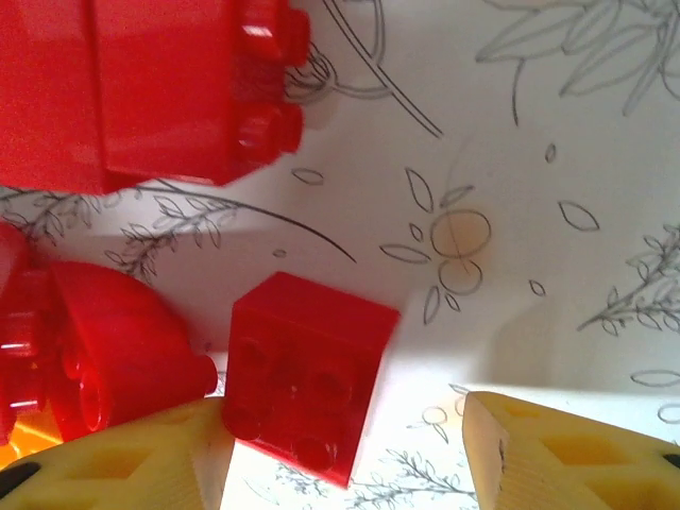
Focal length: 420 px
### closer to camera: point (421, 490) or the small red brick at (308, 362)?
small red brick at (308, 362)

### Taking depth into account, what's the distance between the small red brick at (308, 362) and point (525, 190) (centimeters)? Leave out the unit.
5.7

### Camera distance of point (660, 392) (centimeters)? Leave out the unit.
9.7

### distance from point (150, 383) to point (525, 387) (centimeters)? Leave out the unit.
8.7

